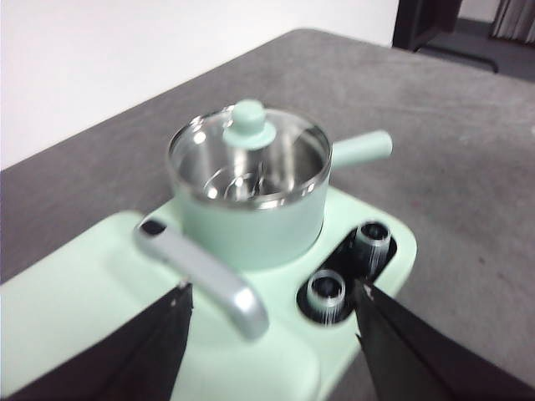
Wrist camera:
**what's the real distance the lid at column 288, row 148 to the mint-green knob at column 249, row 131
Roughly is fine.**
90 mm.

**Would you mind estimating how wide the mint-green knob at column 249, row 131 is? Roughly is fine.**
42 mm.

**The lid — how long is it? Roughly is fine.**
155 mm.

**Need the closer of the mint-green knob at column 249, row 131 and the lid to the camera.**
The mint-green knob.

